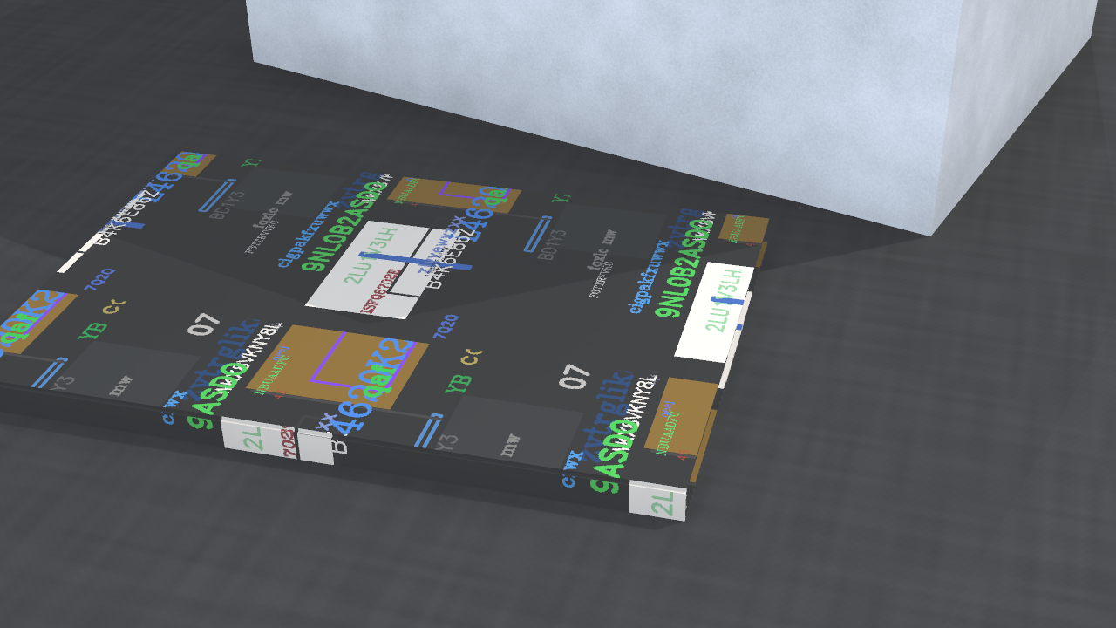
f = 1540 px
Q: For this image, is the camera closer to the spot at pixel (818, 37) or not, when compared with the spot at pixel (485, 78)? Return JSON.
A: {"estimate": true}
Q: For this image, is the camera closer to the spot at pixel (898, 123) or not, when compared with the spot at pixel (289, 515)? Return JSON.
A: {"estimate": false}
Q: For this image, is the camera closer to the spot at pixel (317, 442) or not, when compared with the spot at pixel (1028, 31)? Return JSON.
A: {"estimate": true}
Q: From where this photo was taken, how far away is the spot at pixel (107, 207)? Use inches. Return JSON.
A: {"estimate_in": 21.6}
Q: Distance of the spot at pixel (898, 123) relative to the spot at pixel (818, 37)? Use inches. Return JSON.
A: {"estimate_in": 1.5}
